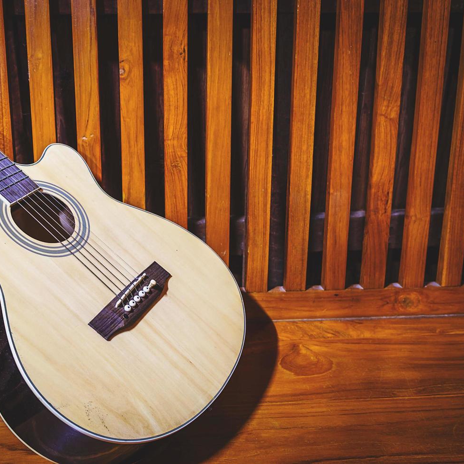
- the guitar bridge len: 134 mm
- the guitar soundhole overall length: 106 mm
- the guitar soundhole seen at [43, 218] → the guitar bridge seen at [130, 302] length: 200 mm
